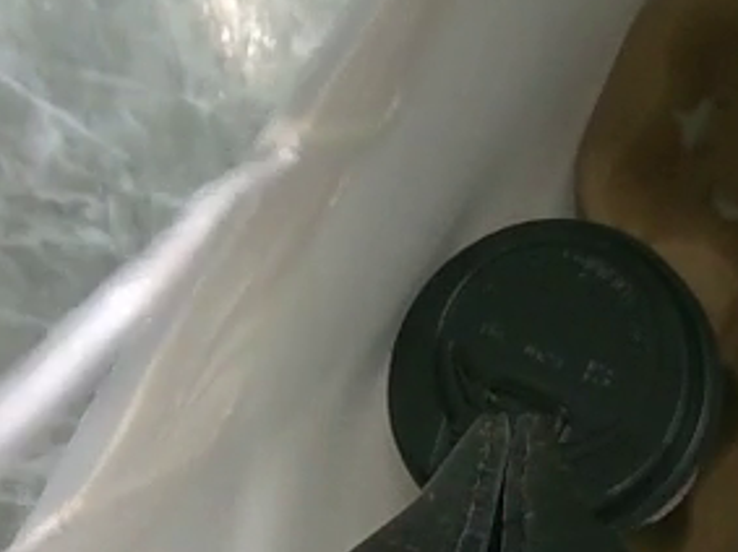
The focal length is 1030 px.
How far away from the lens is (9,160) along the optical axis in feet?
1.195

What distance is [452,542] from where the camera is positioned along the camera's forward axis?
0.095 m

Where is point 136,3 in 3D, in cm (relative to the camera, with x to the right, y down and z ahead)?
(-7.8, -9.3, 37.3)

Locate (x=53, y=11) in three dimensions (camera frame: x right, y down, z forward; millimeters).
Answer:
(-103, -88, 366)

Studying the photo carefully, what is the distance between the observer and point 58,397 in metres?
0.371

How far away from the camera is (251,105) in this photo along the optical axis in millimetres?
386

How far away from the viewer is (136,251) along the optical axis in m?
0.377

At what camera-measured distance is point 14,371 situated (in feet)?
1.205

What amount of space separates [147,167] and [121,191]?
0.47 inches

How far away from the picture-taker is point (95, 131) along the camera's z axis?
371 millimetres

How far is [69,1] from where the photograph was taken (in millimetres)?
368

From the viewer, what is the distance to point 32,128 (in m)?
0.366

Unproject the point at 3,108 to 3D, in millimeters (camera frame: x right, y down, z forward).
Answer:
(-118, -55, 364)
